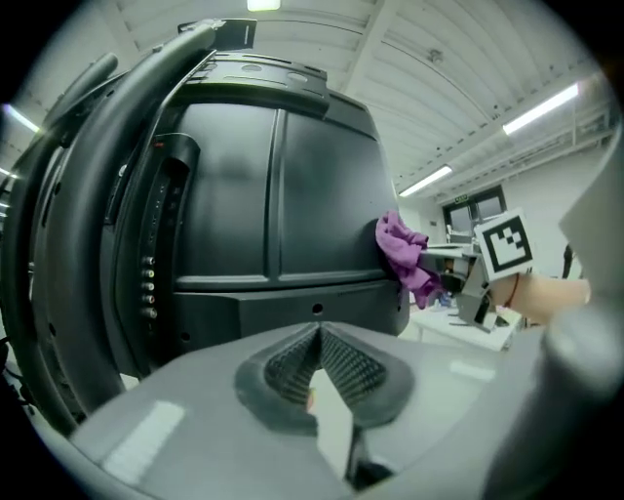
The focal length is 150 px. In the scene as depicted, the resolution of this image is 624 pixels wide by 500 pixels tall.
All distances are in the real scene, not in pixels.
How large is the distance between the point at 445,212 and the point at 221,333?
5.186 m

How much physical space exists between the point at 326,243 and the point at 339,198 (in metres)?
0.082

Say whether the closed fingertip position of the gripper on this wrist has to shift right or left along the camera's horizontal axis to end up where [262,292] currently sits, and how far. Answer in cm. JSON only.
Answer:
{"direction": "left", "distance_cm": 6.8}

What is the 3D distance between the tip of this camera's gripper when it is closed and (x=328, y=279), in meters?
0.086

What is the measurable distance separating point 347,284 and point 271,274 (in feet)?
0.345

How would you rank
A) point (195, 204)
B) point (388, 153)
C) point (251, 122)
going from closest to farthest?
1. point (195, 204)
2. point (251, 122)
3. point (388, 153)

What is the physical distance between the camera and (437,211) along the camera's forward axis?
3.418 meters

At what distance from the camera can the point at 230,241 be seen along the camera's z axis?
0.531 ft

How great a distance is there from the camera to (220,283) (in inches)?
5.79

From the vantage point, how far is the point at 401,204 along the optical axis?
3136 millimetres

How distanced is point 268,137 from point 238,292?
9.42 inches

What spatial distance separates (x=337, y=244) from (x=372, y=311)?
11.0 centimetres

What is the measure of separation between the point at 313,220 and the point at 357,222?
3.10 inches

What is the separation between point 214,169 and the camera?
0.166 m

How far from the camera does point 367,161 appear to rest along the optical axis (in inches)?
11.00

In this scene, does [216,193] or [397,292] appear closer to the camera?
[216,193]

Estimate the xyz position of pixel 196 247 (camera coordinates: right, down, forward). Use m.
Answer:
(-0.139, -0.002, 0.146)

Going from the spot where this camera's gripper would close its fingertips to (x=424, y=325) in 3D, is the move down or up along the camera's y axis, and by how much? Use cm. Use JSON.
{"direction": "down", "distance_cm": 39.5}

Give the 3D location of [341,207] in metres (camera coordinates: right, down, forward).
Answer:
(0.042, -0.067, 0.231)

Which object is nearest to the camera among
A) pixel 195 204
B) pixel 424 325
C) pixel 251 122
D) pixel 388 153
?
pixel 195 204

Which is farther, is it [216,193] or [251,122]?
[251,122]

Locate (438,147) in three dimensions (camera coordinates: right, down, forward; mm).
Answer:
(2030, -1676, 1728)

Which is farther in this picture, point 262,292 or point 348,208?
point 348,208

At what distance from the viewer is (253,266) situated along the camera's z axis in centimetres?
16.7

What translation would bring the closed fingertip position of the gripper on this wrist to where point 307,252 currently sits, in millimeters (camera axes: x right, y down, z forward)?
(-18, -49, 86)

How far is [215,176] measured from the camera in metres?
0.166

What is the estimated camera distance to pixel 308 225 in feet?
0.666
